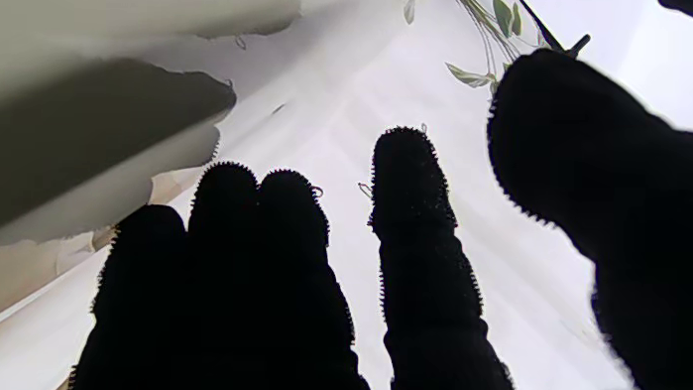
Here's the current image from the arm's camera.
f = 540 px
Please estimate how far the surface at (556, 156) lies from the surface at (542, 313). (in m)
The distance is about 0.712 metres.
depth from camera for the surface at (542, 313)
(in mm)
It's roughly 731 millimetres from the lens.
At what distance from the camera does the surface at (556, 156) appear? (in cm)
The surface at (556, 156) sits about 7.3 centimetres away.
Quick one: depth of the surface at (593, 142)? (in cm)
It's roughly 7.0 centimetres from the lens.
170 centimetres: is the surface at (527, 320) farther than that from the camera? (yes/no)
no
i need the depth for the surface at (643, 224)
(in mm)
About 64 millimetres.
